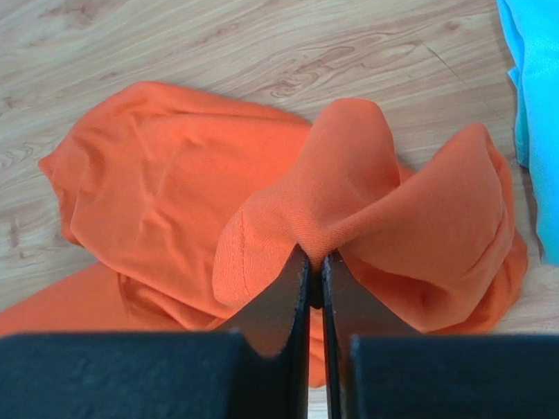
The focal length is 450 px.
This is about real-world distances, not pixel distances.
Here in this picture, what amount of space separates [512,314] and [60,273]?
439 millimetres

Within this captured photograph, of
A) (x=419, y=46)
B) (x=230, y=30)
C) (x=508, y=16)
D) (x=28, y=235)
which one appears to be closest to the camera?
(x=508, y=16)

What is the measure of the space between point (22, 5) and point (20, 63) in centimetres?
9.0

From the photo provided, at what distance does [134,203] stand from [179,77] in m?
0.136

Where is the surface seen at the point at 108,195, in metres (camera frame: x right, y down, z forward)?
(-0.163, -0.014, 0.445)

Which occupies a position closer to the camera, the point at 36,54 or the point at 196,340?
the point at 196,340

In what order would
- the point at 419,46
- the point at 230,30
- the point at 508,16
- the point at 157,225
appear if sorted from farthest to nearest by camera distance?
the point at 230,30, the point at 157,225, the point at 419,46, the point at 508,16

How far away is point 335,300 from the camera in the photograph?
9.3 cm

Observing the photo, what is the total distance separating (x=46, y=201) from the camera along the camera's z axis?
1.738 ft

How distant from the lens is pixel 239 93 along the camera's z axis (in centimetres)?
41.5

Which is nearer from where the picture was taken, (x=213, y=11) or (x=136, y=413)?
(x=136, y=413)

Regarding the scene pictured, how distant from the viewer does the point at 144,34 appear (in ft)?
1.627

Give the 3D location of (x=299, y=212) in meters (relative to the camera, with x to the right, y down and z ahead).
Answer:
(0.007, 0.001, 0.141)

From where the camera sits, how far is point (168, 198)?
0.402 meters

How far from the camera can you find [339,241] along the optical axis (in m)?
0.133

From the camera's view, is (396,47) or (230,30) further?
(230,30)

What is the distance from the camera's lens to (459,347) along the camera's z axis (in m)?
0.032

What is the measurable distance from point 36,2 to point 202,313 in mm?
507

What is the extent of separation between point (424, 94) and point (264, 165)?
5.45 inches

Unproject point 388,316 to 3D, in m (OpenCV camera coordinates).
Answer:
(0.021, 0.020, 0.084)

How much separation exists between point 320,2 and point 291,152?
0.144 meters

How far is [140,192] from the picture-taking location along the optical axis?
426mm

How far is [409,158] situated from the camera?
325mm
